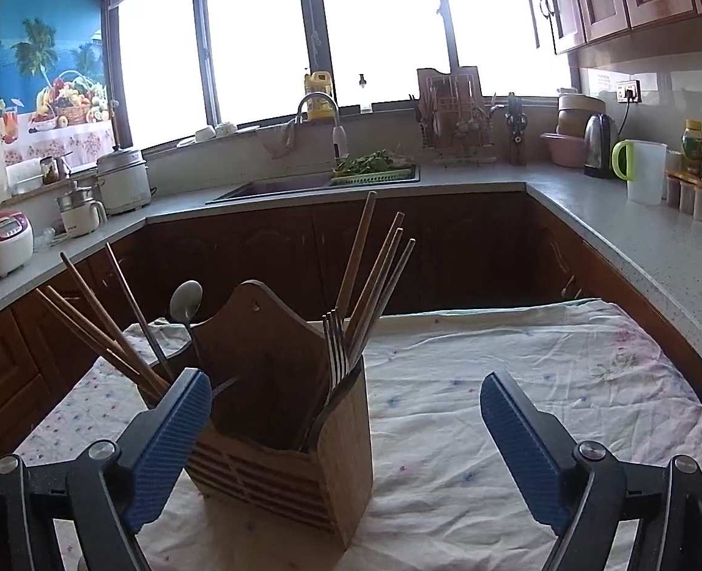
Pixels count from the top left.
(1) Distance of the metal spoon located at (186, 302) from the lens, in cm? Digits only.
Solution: 28.3
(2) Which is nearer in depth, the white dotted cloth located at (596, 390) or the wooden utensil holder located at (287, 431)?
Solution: wooden utensil holder
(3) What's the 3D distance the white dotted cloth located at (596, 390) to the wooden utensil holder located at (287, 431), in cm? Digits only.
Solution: 32.3
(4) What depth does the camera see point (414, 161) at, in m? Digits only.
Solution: 1.573
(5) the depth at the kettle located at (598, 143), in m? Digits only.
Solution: 1.015
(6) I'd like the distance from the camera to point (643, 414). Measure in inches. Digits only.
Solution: 11.0
